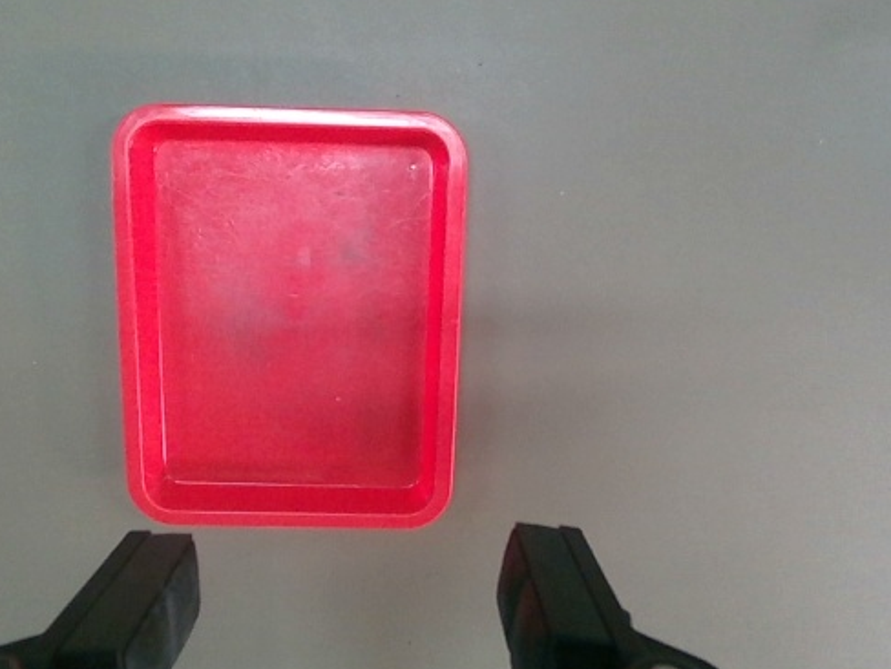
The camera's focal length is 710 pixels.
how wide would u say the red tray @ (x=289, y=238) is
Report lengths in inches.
10.4 inches
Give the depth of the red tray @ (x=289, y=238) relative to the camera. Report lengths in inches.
22.3 inches
